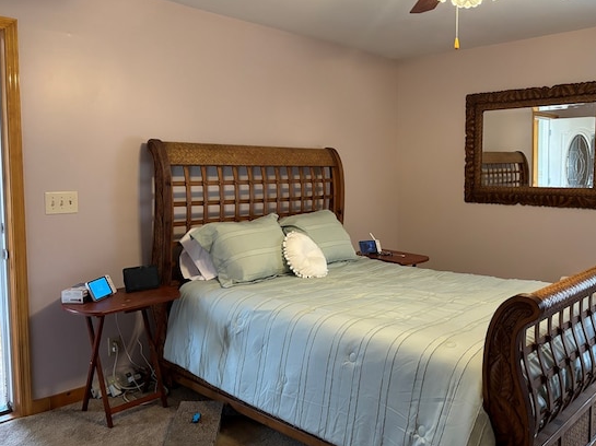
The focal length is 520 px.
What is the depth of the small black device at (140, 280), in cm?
288.3
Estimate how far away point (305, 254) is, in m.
3.205
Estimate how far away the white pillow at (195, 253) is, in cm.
313.7
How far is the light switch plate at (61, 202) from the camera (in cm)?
284.4
